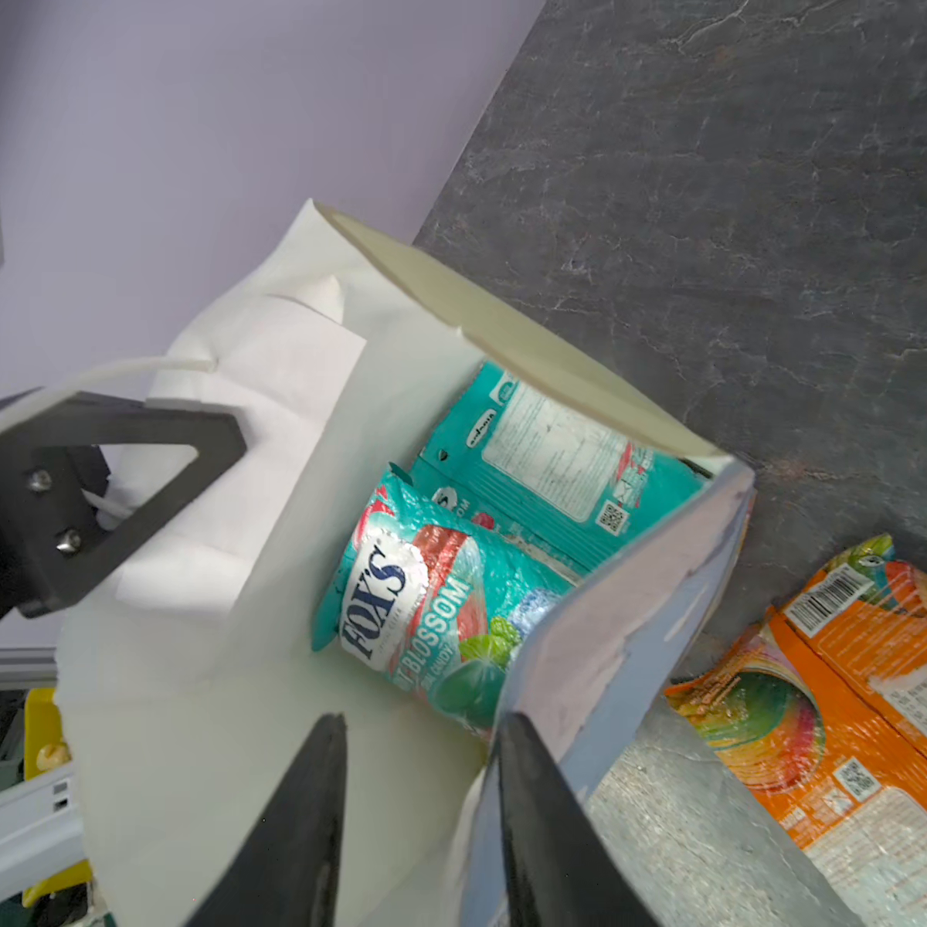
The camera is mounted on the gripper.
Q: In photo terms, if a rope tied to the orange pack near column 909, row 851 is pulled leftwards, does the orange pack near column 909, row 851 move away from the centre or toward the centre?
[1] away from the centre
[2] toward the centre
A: [2] toward the centre
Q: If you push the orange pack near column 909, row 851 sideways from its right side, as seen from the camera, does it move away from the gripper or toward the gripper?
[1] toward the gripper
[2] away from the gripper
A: [1] toward the gripper
